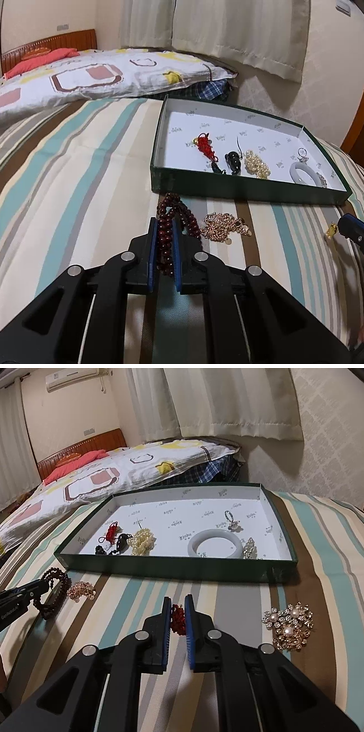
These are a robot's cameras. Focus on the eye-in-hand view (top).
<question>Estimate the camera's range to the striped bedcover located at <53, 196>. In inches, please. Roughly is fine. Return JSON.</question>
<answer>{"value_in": 6}</answer>
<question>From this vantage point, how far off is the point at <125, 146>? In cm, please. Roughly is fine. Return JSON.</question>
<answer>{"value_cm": 22}</answer>
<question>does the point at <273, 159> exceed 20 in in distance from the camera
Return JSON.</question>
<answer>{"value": false}</answer>
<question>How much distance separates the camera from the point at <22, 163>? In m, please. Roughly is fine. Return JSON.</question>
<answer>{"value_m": 0.17}</answer>
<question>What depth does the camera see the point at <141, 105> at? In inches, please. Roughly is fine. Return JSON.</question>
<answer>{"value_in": 13}</answer>
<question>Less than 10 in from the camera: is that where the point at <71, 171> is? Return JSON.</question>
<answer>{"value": true}</answer>
